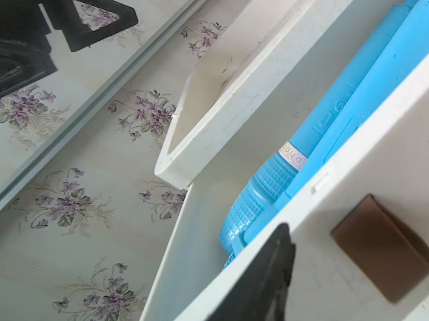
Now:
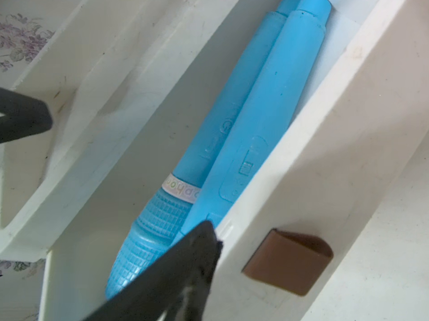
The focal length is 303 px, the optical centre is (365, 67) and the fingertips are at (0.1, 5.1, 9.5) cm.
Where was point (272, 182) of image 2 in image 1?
[376, 134]
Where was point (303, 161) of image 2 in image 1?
[414, 117]
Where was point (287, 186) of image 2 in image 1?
[392, 143]
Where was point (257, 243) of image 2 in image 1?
[351, 205]
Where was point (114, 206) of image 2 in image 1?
[239, 161]
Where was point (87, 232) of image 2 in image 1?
[217, 179]
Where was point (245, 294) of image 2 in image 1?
[331, 266]
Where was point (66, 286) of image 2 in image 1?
[194, 223]
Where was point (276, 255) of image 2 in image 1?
[368, 230]
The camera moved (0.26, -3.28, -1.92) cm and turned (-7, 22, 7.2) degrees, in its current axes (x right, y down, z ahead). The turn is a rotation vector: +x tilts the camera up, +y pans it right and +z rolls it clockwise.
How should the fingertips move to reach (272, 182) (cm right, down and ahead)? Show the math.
Match in image 1: (376, 134)
Lens distortion: small
Without the rotation = (376, 134) rotated by (7, -22, -7.2) degrees = (263, 104)
Parallax in y = 104 - 182 = -78 px
Pixels from centre = 104 - 67 = 37 px
Depth = (focal length * move down - pixels from centre * move ahead) / parallax = (303 * (-3.28) - 37 * (-1.92)) / (-78) = (-993.84 - (-71.04)) / (-78) = -922.8 / (-78) = 11.8 cm
Right of the camera ≈ -3.6 cm
Down from the camera ≈ 4.2 cm
Offset = (right, down, depth) - fingertips = (-3.6, 4.2, 11.8) - (0.1, 5.1, 9.5) = (-3.7, -0.9, 2.3) cm
Between the fingers? no
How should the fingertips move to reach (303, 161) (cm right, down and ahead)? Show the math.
Match in image 1: (414, 117)
Lens distortion: small
Without the rotation = (414, 117) rotated by (7, -22, -7.2) degrees = (300, 80)
Parallax in y = 80 - 161 = -81 px
Pixels from centre = 80 - 67 = 13 px
Depth = (focal length * move down - pixels from centre * move ahead) / parallax = (303 * (-3.28) - 13 * (-1.92)) / (-81) = (-993.84 - (-24.96)) / (-81) = -968.88 / (-81) = 12.0 cm
Right of the camera ≈ -2.4 cm
Down from the camera ≈ 3.5 cm
Offset = (right, down, depth) - fingertips = (-2.4, 3.5, 12.0) - (0.1, 5.1, 9.5) = (-2.5, -1.6, 2.5) cm
Between the fingers? no
